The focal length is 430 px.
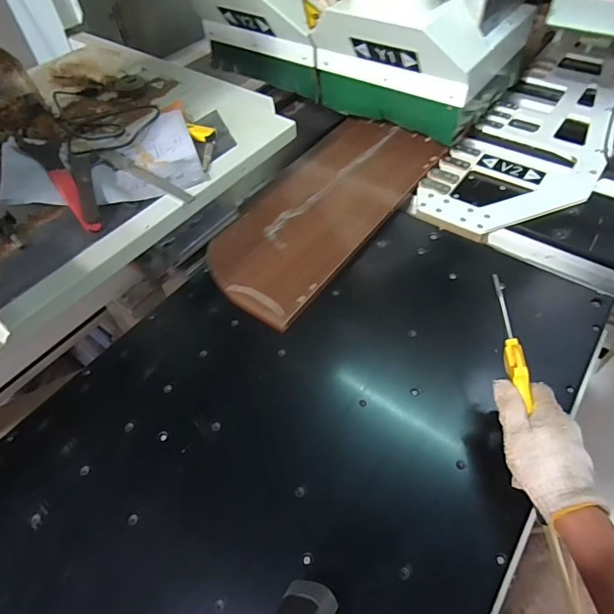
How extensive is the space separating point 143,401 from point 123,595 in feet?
0.755

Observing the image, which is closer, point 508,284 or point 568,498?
point 568,498

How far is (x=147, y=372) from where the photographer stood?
0.635m

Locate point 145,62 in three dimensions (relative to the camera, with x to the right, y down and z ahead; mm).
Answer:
(-372, -561, 979)

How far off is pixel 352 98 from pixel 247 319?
1.874 feet

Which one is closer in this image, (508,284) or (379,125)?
(508,284)

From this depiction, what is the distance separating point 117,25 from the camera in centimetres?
140.4

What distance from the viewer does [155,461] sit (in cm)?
55.0

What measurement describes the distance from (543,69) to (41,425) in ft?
4.650

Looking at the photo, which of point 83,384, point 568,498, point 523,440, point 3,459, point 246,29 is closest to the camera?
point 568,498

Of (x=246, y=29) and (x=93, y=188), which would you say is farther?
(x=246, y=29)

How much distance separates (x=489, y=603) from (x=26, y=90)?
985 millimetres

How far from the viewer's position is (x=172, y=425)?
22.79 inches

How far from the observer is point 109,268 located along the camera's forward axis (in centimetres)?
60.9

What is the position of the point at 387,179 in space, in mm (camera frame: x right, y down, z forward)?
(173, -274, 921)

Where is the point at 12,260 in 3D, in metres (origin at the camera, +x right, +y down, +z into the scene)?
(-0.417, -0.066, 0.605)

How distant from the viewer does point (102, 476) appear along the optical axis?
0.543m

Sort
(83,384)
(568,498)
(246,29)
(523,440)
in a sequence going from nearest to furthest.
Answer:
(568,498) → (523,440) → (83,384) → (246,29)

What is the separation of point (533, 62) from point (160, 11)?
47.25 inches

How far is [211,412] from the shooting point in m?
0.587

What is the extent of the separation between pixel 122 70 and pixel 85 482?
87.4 centimetres

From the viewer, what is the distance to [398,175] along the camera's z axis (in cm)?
92.0

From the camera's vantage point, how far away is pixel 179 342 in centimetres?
65.9
